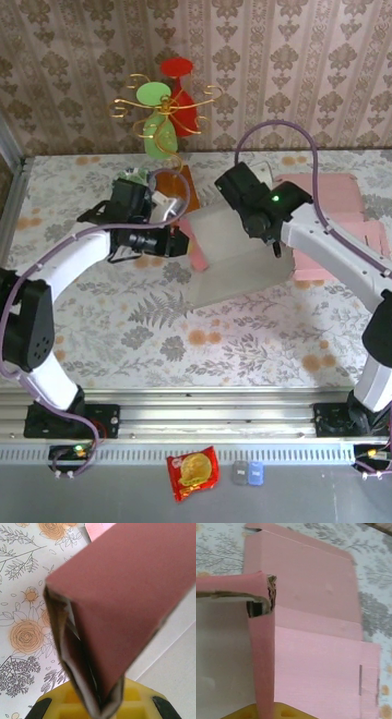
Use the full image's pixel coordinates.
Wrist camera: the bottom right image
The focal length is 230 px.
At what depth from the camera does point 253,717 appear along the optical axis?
0.08m

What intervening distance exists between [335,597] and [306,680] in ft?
0.51

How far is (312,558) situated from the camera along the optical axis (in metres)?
0.43

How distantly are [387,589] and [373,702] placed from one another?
0.25m

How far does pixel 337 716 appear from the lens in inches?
14.28

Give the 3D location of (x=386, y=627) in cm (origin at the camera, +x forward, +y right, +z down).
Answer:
(49.0, 18.5, 1.4)

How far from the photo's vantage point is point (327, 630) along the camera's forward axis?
0.38 meters

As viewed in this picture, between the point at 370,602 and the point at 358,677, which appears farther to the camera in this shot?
the point at 370,602

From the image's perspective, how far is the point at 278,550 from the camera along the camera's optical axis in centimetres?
38.8

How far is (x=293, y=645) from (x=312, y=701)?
0.09 metres

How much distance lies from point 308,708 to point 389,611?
0.937 ft

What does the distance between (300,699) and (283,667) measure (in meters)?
0.06

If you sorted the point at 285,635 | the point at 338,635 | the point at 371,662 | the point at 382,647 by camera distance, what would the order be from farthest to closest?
the point at 382,647
the point at 371,662
the point at 338,635
the point at 285,635

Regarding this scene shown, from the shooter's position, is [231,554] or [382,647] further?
[382,647]

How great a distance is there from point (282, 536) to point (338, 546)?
0.13m

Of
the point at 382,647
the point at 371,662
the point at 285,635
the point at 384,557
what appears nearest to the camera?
the point at 285,635

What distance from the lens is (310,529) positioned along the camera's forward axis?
0.45 m

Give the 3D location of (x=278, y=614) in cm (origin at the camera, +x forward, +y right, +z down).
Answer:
(33.5, -2.3, -0.9)

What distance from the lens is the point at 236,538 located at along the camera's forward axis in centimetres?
35.8

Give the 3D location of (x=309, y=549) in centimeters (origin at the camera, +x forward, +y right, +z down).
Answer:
(43.2, 2.7, -13.2)

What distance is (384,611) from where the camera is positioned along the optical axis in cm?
50.1

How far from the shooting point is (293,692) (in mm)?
329
